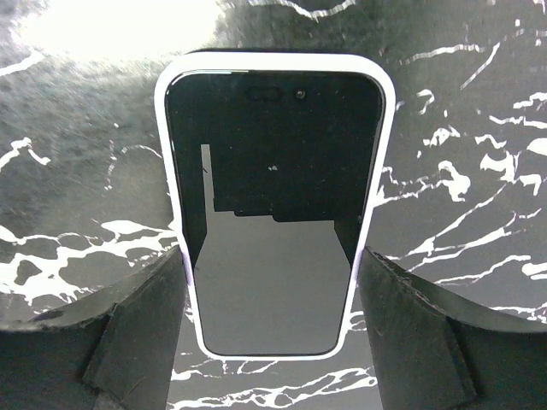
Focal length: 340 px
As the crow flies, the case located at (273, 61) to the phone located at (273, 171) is 3.6 centimeters.
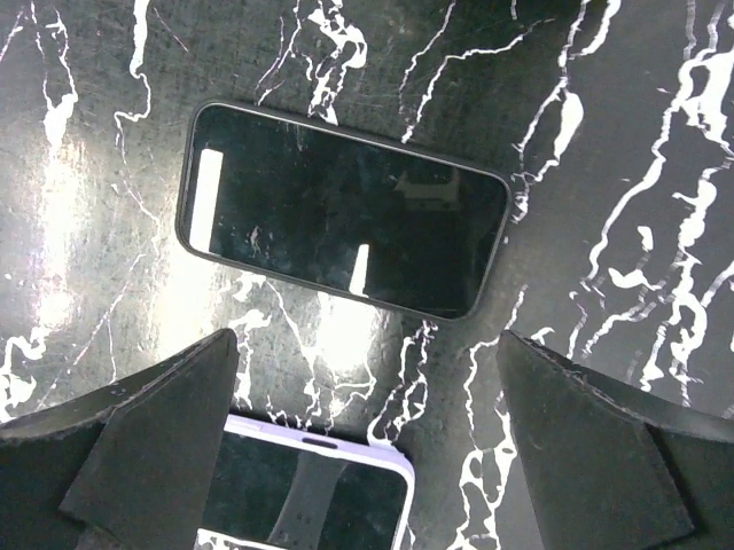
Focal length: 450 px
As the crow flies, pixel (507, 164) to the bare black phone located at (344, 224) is 7.9 centimeters.
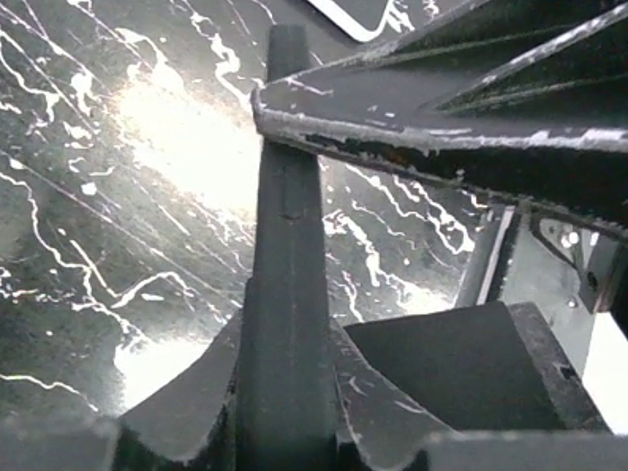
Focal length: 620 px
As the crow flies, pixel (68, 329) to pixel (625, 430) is 48.8 centimeters.
